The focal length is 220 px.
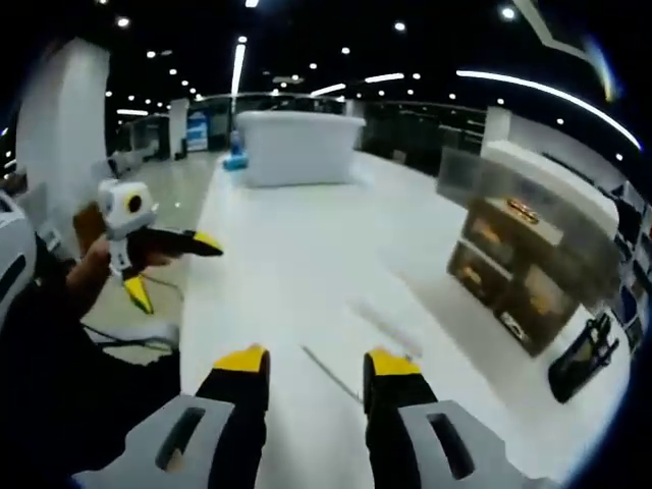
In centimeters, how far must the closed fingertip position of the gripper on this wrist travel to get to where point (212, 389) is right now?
8.3

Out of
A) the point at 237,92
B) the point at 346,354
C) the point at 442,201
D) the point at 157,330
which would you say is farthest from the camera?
the point at 237,92

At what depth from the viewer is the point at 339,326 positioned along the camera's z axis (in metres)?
0.237

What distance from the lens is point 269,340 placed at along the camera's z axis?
0.213 m

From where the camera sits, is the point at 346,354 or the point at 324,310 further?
the point at 324,310

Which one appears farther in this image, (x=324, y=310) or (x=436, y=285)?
(x=436, y=285)

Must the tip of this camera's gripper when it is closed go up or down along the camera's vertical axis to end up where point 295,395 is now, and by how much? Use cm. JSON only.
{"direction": "down", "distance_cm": 7.5}

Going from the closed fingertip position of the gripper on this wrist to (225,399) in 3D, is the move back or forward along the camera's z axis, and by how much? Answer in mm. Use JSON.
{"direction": "back", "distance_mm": 67}

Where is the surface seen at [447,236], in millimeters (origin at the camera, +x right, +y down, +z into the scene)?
(312, -38, 461)

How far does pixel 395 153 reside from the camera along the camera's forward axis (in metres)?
5.228

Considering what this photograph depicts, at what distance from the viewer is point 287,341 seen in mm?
214

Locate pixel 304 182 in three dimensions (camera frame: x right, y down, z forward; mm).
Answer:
(-53, -230, 691)

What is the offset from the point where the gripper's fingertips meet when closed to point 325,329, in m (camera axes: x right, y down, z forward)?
(-0.005, 0.032, 0.104)

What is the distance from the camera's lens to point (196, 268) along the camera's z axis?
299 mm

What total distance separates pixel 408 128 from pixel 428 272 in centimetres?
585.3

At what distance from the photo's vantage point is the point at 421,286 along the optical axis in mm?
302

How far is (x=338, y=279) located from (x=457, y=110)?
5.637 meters

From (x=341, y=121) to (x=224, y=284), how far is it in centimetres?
58.8

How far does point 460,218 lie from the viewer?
0.588 m

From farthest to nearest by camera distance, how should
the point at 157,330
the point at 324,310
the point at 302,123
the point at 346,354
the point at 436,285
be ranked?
1. the point at 302,123
2. the point at 157,330
3. the point at 436,285
4. the point at 324,310
5. the point at 346,354

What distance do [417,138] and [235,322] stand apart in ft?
19.370

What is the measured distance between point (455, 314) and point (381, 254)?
0.550ft

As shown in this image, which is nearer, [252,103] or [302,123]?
[302,123]

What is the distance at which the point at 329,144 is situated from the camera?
2.069 ft

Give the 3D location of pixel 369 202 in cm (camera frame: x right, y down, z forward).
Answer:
(14.3, -14.5, 60.4)

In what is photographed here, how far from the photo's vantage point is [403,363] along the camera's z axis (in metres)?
0.087

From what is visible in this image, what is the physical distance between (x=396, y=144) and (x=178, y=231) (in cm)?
613.2
